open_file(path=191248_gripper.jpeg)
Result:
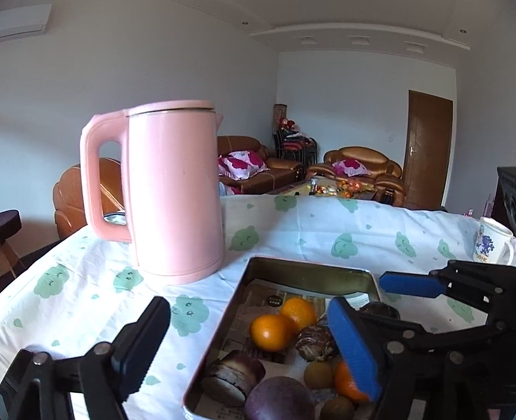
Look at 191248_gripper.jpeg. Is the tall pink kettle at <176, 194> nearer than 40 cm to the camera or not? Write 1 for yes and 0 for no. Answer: 1
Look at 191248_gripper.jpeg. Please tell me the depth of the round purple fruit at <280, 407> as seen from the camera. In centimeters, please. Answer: Close to 10.1 cm.
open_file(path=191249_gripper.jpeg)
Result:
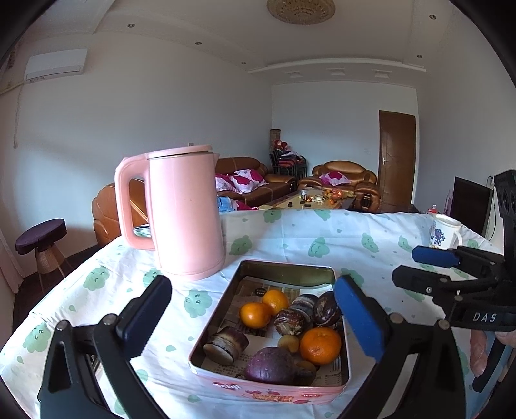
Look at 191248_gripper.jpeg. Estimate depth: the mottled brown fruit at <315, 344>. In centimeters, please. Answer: 16.9 cm.
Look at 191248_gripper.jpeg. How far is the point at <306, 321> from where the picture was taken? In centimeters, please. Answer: The point at <306, 321> sits about 20.0 cm away.
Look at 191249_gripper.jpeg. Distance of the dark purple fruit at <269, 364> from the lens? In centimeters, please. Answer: I'd estimate 13.6 cm.
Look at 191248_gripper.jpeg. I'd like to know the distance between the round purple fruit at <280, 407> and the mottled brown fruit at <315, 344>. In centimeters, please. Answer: The distance is about 7.6 cm.
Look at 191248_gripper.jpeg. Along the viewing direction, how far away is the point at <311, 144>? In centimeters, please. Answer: 416.2 cm from the camera.
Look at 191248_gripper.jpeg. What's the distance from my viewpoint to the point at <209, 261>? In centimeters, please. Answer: Looks like 31.1 cm.
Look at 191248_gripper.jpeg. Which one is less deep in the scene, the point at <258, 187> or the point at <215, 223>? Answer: Pretty sure it's the point at <215, 223>.
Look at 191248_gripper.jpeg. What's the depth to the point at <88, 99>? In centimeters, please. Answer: Around 167.8 cm.
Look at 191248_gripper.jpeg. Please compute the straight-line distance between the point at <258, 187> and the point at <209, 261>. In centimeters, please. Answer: Around 234.5 cm.
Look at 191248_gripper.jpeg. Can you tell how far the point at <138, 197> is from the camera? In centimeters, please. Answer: Roughly 25.6 cm.
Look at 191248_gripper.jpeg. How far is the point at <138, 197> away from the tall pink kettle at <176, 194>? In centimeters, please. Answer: ~4.8 cm
